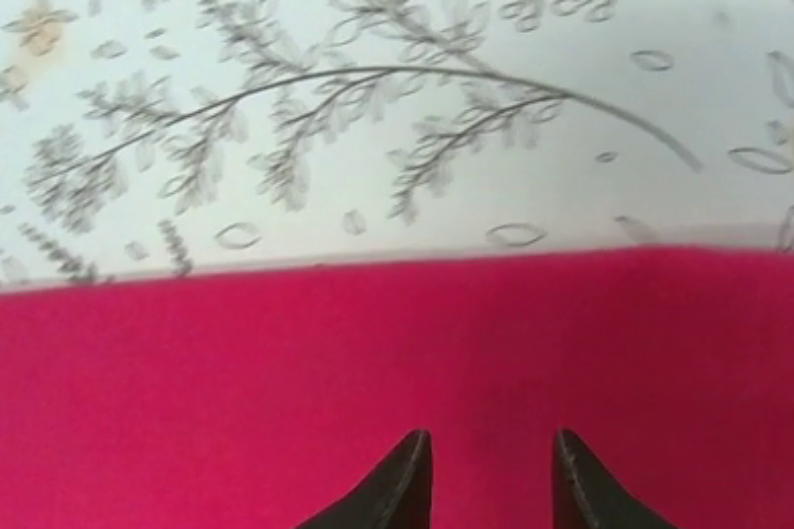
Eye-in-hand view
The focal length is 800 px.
| the fabric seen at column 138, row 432 L/R of the fingertips | left |
| forward fingertip travel left to the fabric | 1.3 in |
